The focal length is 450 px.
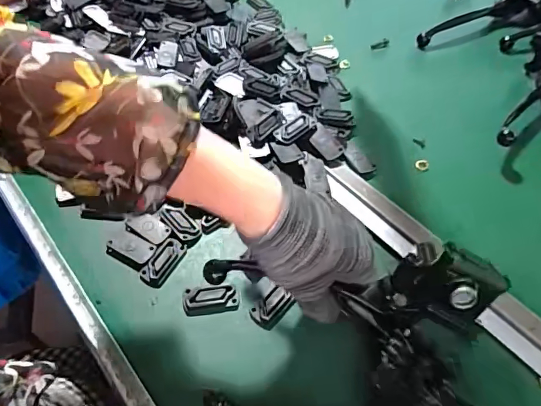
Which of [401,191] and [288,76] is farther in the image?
[288,76]

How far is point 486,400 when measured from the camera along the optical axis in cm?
34.5

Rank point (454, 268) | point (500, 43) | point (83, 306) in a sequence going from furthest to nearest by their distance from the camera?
point (500, 43) > point (83, 306) > point (454, 268)

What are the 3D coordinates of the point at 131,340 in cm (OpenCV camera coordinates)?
(-11.9, 11.8, 37.1)

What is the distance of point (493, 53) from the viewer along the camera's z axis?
61.5 centimetres

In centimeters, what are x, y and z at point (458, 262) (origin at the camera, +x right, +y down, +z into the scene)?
(13.5, 4.4, 33.7)

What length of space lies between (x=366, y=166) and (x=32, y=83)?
336 millimetres

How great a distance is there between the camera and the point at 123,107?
254 millimetres

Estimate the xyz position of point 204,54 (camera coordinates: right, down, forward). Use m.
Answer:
(-0.089, -0.196, 0.597)

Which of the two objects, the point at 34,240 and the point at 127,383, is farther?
the point at 34,240

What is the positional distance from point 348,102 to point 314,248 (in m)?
0.308

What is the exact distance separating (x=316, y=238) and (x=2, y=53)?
21.1 centimetres

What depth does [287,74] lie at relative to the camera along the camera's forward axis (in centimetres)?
56.5

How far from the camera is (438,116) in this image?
535 mm

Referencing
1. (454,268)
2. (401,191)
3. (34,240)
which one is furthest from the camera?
(401,191)

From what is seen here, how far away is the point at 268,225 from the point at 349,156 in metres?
0.241

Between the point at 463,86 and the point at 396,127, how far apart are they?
0.396 ft

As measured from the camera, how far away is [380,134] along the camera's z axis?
0.516 m

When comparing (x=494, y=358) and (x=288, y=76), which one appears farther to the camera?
(x=288, y=76)

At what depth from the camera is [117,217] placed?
17.32 inches

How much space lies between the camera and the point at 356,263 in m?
0.306

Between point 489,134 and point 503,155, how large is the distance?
3.2 centimetres

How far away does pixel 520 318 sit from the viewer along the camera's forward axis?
0.381 meters
